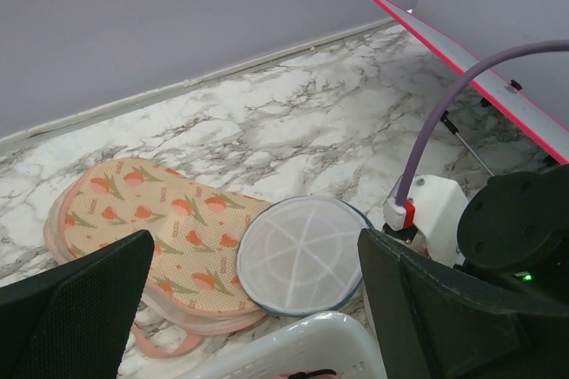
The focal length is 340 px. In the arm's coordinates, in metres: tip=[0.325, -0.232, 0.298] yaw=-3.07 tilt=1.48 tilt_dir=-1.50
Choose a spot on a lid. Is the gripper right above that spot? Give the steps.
Lid: at (297, 260)
Going straight down, the gripper lands at: (251, 354)
Error right in the image ≈ 0.048 m
Error up in the image ≈ 0.086 m
Image right, in the arm's axes = (cos(yaw), sin(yaw)) = (cos(-3.07), sin(-3.07)) = (-0.997, -0.072)
Image up, in the arm's axes = (-sin(yaw), cos(yaw)) = (0.072, -0.997)
Move = error right × image right + error up × image up = 0.048 × (-0.997, -0.072) + 0.086 × (0.072, -0.997) = (-0.042, -0.089) m
New position = tip + move = (0.325, -0.232) + (-0.042, -0.089) = (0.283, -0.321) m
Distance to move = √((-0.042)² + (-0.089)²) = 0.098 m
Lined up (within 0.02 m)? 0.098 ≥ 0.02, so no
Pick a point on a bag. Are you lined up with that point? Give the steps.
Bag: at (130, 197)
Going straight down, the gripper lands at: (251, 354)
Error right in the image ≈ -0.166 m
Error up in the image ≈ 0.187 m
Image right, in the arm's axes = (cos(yaw), sin(yaw)) = (cos(-3.07), sin(-3.07)) = (-0.997, -0.072)
Image up, in the arm's axes = (-sin(yaw), cos(yaw)) = (0.072, -0.997)
Move = error right × image right + error up × image up = -0.166 × (-0.997, -0.072) + 0.187 × (0.072, -0.997) = (0.179, -0.174) m
New position = tip + move = (0.325, -0.232) + (0.179, -0.174) = (0.504, -0.406) m
Distance to move = √(0.179² + (-0.174)²) = 0.250 m
Lined up (within 0.02 m)? 0.250 ≥ 0.02, so no
